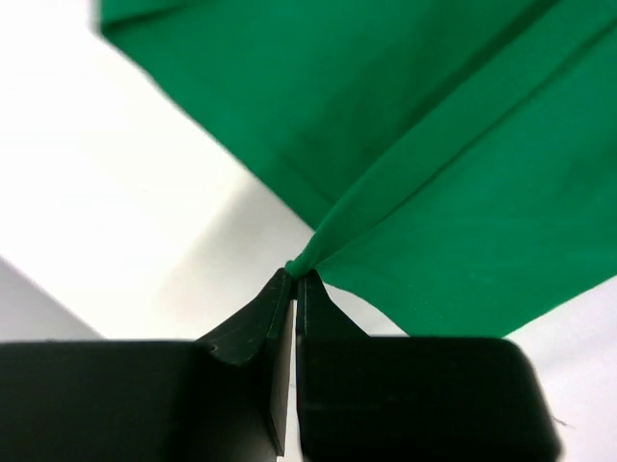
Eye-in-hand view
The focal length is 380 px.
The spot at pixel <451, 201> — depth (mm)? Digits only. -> 167
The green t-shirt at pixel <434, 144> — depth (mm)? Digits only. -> 158
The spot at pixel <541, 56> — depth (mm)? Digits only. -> 133
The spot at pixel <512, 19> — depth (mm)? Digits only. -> 131
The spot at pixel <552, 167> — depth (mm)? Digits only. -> 149
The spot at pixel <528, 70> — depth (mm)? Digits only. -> 137
